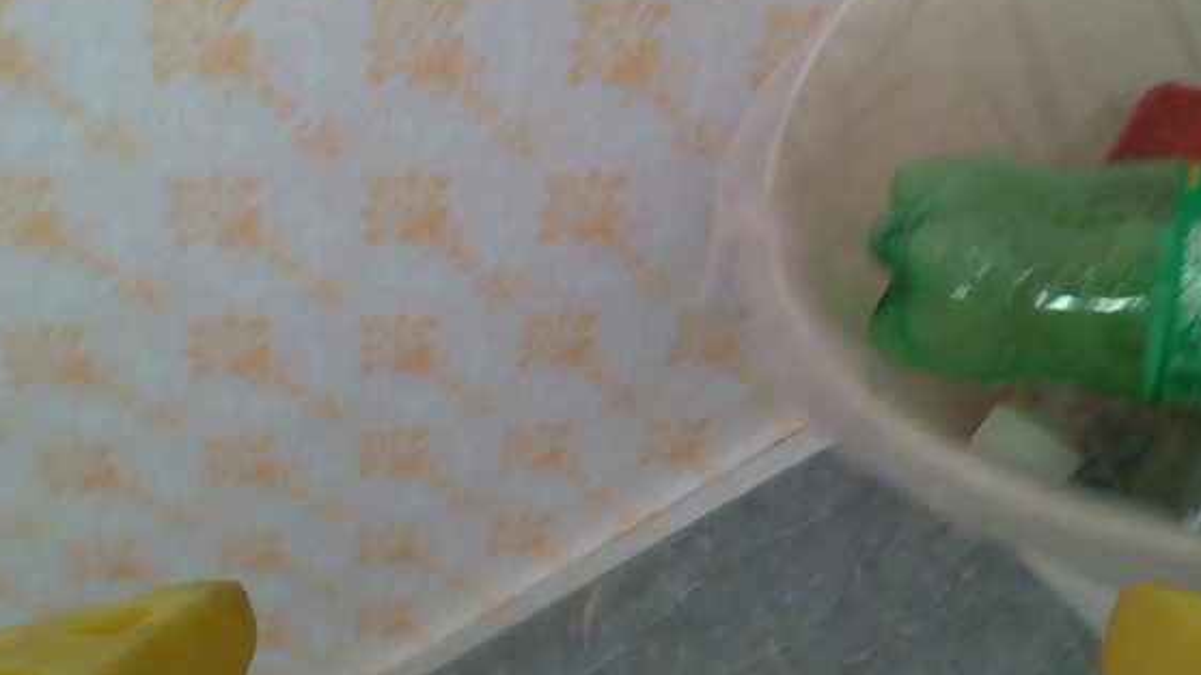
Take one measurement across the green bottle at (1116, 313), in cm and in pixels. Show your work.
Actual size: about 5.8 cm
Endpoints: (1112, 395), (1124, 165)
Size in pixels = sqrt((1124 - 1112)^2 + (395 - 165)^2) = 230 px
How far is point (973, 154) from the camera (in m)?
0.32
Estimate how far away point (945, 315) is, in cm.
22.5
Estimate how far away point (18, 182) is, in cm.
40.3
